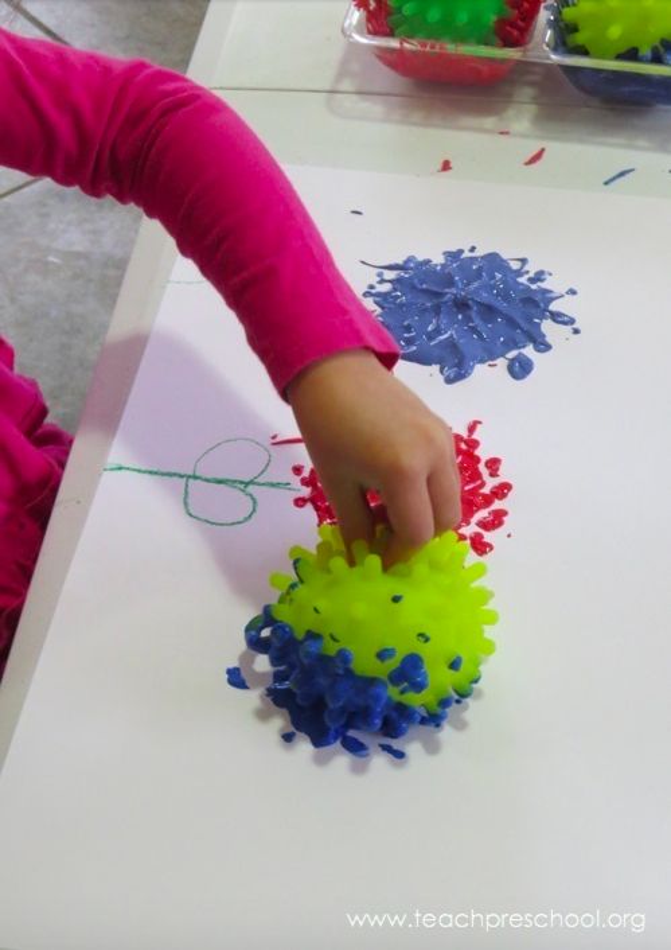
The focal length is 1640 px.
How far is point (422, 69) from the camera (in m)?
0.774
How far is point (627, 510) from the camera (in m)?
0.611
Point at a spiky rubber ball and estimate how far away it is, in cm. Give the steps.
Pixel: (374, 638)
Opposite edges: (272, 665), (487, 606)
Apparent size = sqrt((487 - 272)^2 + (665 - 606)^2) = 223 px
Actual size ≈ 7.5 cm
Depth = focal length * actual size / apparent size = 1640 * 7.5 / 223 = 55.2 cm
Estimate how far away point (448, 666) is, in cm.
55.0
